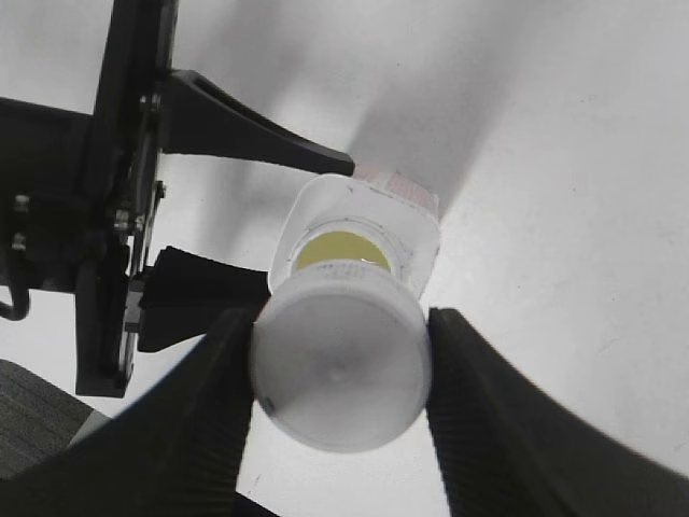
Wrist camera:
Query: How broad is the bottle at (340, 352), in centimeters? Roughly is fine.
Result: About 3cm.
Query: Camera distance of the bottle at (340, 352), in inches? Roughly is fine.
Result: It's roughly 4in from the lens.
